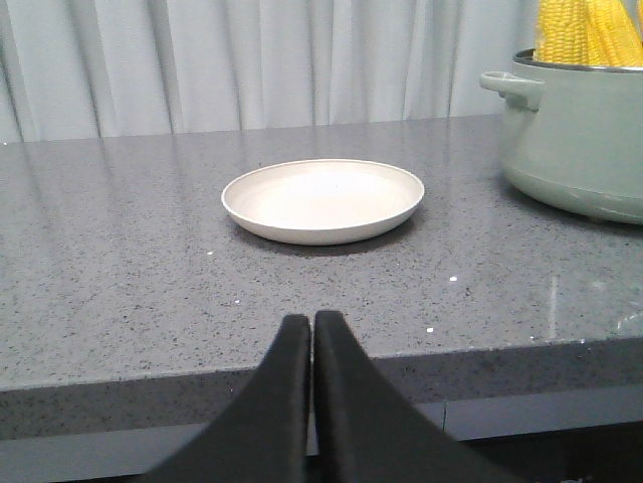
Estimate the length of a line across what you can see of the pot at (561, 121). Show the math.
Physical span ≈ 12.2 cm
Edge pixels: (561, 64), (561, 207)
Apparent span = 207 − 64 = 143 px
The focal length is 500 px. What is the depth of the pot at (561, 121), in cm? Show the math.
Distance = focal length × physical span / apparent span = 500 × 12.2 / 143 = 42.7 cm
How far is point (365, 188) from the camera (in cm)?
54.2
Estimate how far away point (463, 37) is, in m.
0.85
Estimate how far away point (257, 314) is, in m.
0.34
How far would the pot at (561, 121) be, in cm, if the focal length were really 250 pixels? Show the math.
Distance = focal length × physical span / apparent span = 250 × 12.2 / 143 = 21.3 cm
